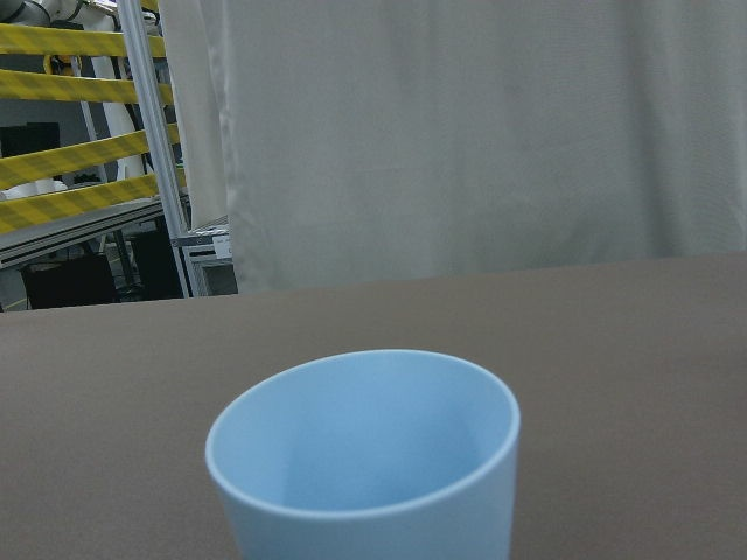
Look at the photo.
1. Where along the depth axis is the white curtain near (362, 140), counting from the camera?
Approximately 75.4 cm.
